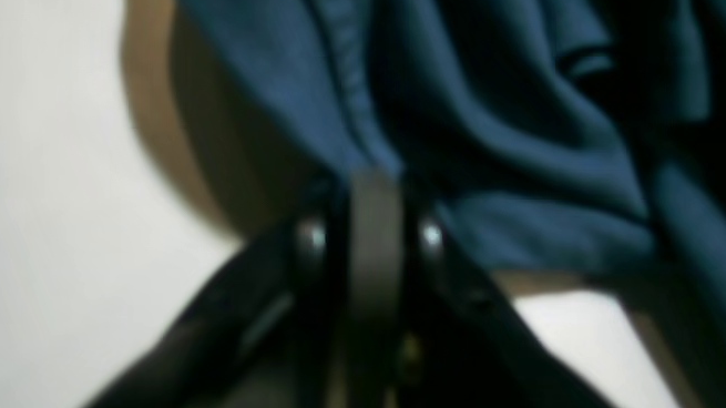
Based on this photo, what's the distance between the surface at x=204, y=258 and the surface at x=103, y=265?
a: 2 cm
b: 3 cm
a
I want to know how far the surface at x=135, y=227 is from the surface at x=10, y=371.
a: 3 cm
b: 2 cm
a
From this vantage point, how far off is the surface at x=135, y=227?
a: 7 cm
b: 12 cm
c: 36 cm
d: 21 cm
b
